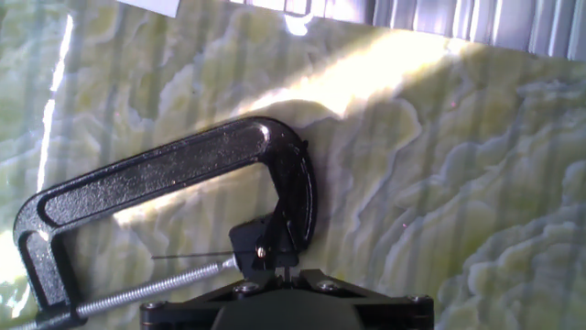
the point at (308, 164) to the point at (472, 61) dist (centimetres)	18.6
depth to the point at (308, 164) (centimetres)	38.6
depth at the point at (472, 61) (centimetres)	39.9
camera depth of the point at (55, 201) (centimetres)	39.2
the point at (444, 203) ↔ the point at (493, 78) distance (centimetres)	12.8
